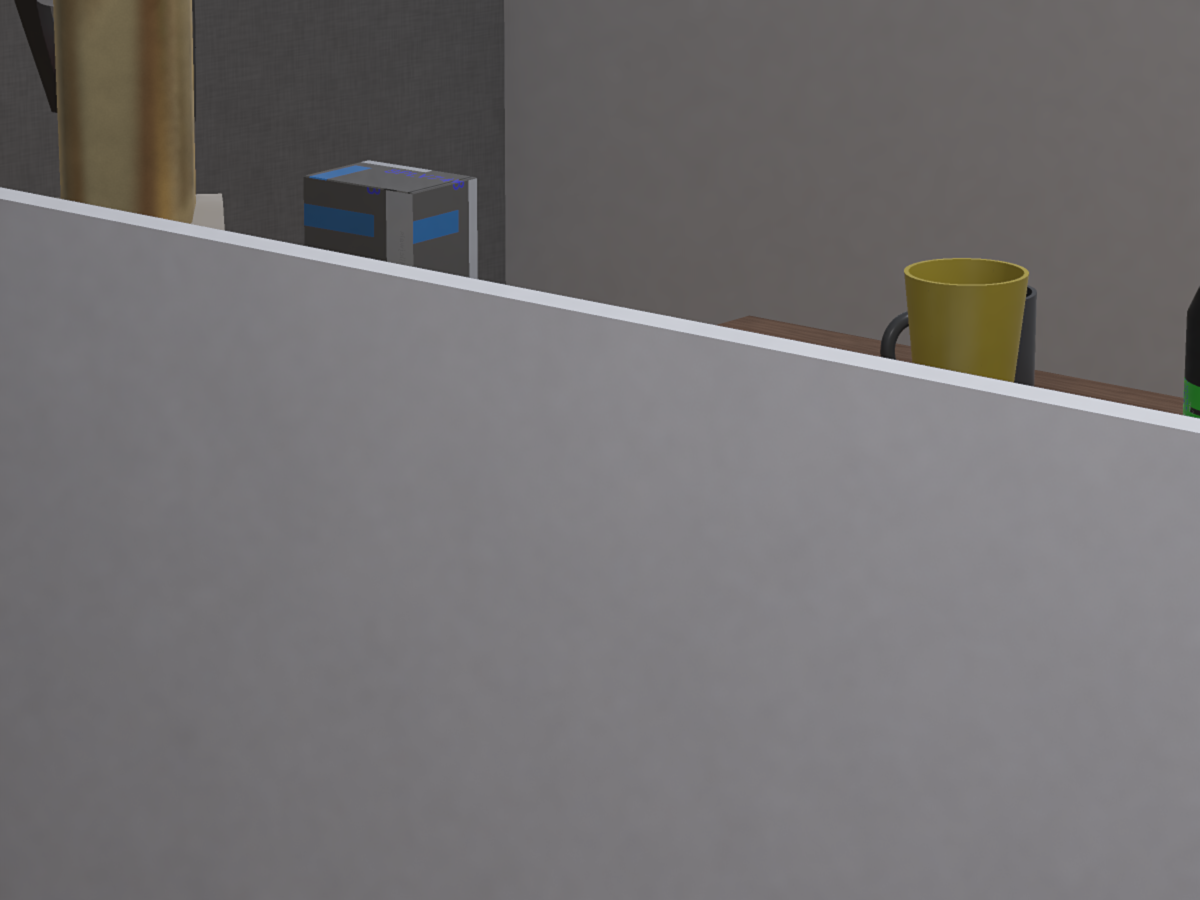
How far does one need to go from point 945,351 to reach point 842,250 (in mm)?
3562

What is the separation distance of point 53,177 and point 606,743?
4191 millimetres

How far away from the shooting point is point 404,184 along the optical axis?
265.5cm

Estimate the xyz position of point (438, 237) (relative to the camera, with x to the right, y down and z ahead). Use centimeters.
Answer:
(-10.3, -13.5, 265.7)

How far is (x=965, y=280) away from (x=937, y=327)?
73mm

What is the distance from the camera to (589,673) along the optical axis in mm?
2003

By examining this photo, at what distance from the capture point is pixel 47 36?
2904 mm

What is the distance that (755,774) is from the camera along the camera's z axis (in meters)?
1.947

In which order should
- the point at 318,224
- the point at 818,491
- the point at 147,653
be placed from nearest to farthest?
the point at 818,491
the point at 147,653
the point at 318,224

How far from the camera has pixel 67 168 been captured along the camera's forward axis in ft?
7.826

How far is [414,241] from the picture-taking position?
8.656 ft

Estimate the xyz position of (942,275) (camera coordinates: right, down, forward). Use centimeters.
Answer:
(22.6, -11.5, 275.4)

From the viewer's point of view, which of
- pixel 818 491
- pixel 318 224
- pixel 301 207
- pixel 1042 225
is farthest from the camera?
pixel 301 207

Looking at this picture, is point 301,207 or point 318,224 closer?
point 318,224

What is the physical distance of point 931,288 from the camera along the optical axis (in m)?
2.689

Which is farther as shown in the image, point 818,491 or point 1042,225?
point 1042,225

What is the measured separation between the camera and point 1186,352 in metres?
2.295

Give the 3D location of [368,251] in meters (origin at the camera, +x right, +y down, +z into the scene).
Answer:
(-0.147, -0.126, 2.662)

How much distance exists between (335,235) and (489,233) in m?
4.070

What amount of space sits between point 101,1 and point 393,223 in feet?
1.238

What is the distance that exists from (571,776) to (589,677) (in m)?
0.054

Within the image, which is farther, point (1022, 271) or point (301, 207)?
point (301, 207)

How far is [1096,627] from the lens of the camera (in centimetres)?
180.3
